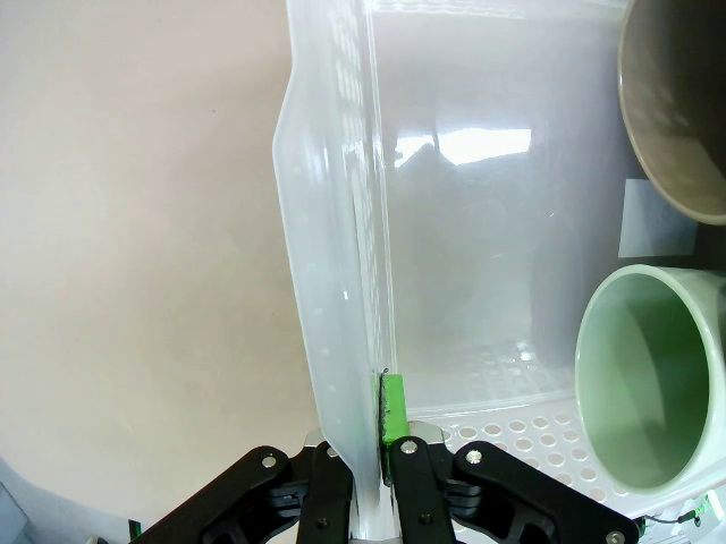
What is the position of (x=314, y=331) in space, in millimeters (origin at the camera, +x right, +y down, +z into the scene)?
(-10, 11, 87)

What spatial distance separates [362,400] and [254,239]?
10.7cm

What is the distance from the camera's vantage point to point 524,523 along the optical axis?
0.265 ft

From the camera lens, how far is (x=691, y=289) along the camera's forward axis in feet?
0.370

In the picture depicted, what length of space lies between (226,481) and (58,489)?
39.9 cm

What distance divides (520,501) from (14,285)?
0.991 feet

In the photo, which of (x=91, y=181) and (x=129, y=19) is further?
(x=91, y=181)

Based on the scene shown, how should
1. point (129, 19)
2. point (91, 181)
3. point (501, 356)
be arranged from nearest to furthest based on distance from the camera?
point (129, 19) → point (91, 181) → point (501, 356)

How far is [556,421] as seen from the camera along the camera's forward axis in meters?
0.204

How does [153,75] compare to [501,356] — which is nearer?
[153,75]

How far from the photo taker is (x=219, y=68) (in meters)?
0.150

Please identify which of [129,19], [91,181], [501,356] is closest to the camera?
[129,19]

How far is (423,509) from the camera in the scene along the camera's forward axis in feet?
0.263

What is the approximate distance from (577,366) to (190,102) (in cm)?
21.5

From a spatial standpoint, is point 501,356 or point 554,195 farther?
point 501,356

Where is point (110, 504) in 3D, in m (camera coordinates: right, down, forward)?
(-0.239, 0.215, 0.295)

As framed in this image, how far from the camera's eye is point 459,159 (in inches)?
6.95

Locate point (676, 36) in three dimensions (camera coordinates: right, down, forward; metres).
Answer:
(0.148, -0.114, 0.127)

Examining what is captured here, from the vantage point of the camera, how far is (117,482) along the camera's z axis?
0.899 feet

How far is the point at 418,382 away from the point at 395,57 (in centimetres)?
16.2

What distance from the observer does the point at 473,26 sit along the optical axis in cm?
15.5

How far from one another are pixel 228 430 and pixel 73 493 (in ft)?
0.851

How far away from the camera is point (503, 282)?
197 millimetres
